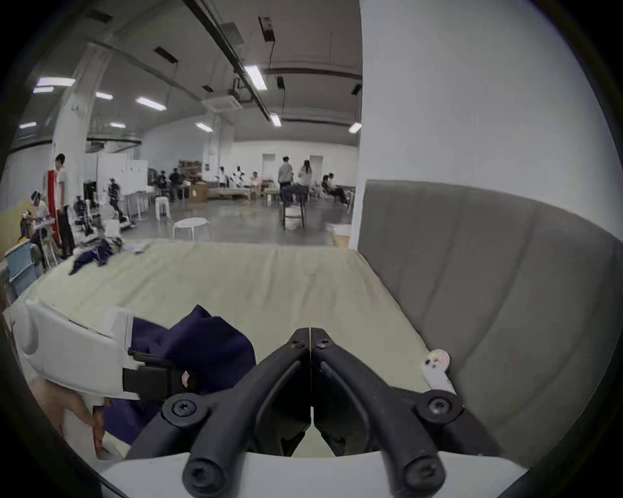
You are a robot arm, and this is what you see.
Input: Who's farther from the camera here, the point at [363, 187] or the point at [358, 273]?
Output: The point at [363, 187].
Input: The point at [310, 326] is less than 20 cm from camera, true?
Output: No.
Input: Relative to the camera, is the point at [383, 248] farther off than the point at [155, 237]?
Output: No.
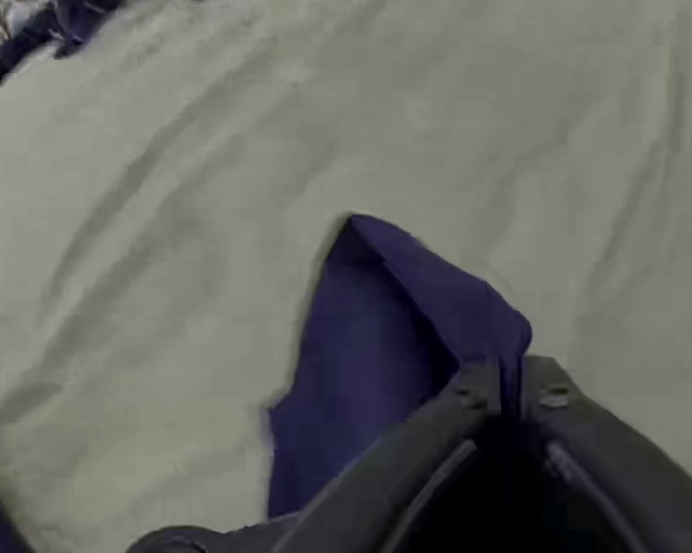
Input: Who's farther from the camera here, the point at [432, 179] or the point at [341, 415]?
Output: The point at [432, 179].
Input: The point at [320, 65] is less than 100 cm from camera, true?
Output: Yes.
Input: Relative to the camera, is the point at [412, 223] farther off than the point at [105, 197]?
Output: No.
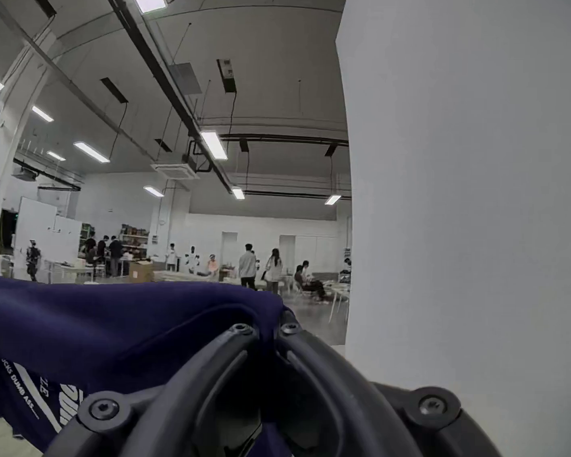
Input: Who's farther from the camera here, the point at [387, 330] or the point at [268, 273]?
Output: The point at [268, 273].
Input: The point at [306, 48] is less than 300 cm from camera, true?
Output: No.
Input: Relative to the camera, is the point at [73, 232] farther off than the point at [456, 108]?
Output: Yes.
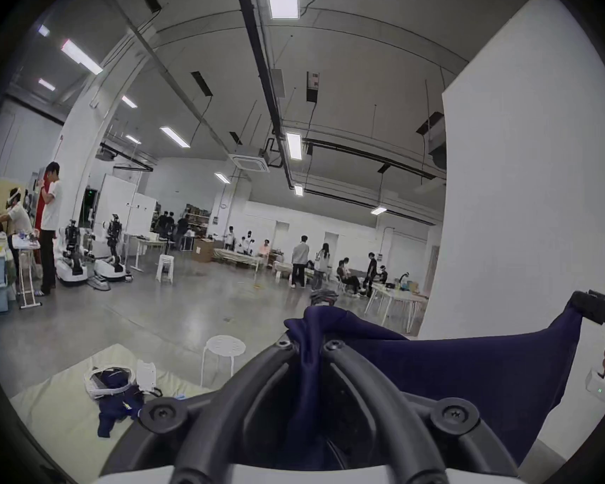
Input: Who's farther from the camera here, the point at [401, 234] or the point at [194, 383]?
Output: The point at [401, 234].
Input: The point at [257, 80] is less than 950 cm from camera, true?
Output: Yes.
Input: Relative to the camera, is the point at [348, 306] farther off than the point at [385, 245]?
Output: No.
